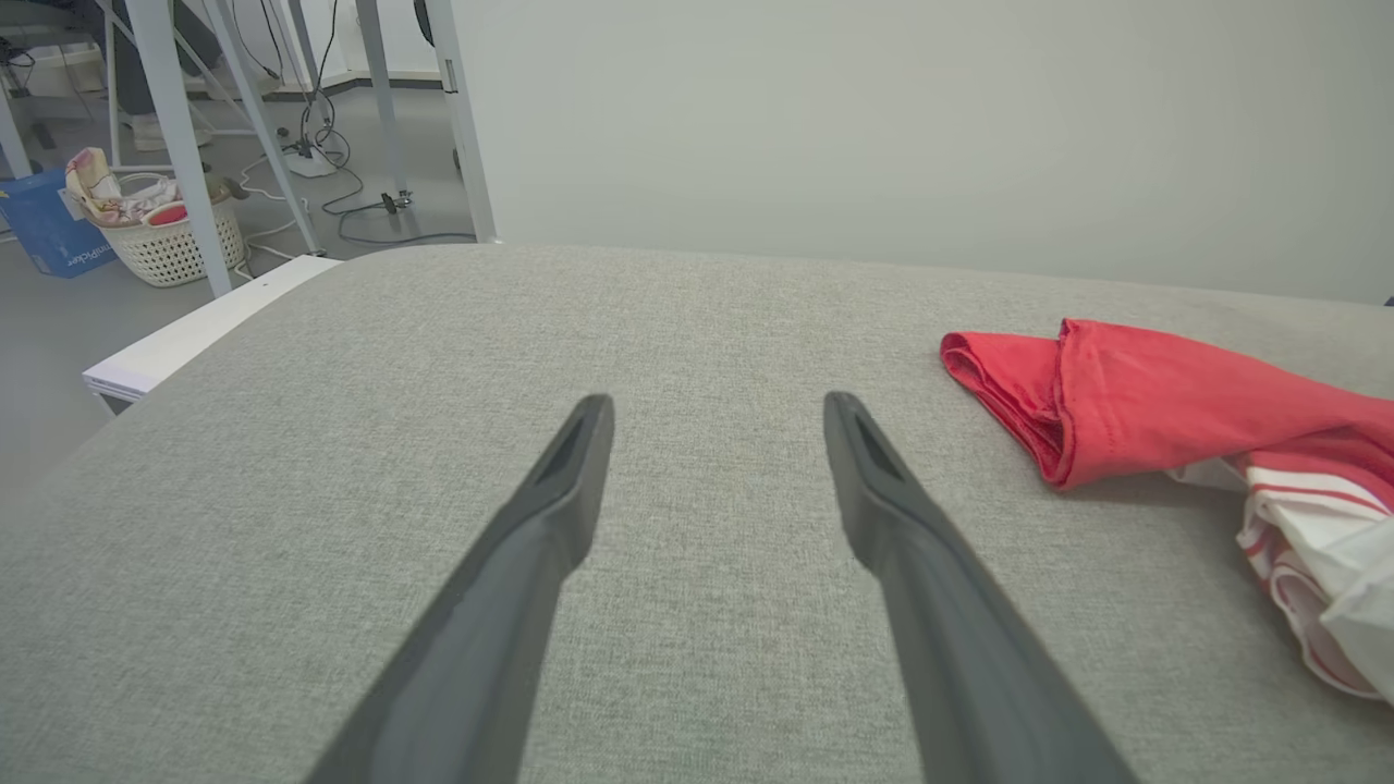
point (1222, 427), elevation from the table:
4.0 centimeters
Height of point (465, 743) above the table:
11.7 centimeters
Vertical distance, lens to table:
18.0 centimeters
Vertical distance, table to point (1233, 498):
0.0 centimeters
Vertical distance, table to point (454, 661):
11.9 centimeters
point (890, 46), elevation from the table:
10.6 centimeters
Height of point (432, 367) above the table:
0.0 centimeters
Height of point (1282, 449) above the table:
3.9 centimeters
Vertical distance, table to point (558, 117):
2.7 centimeters
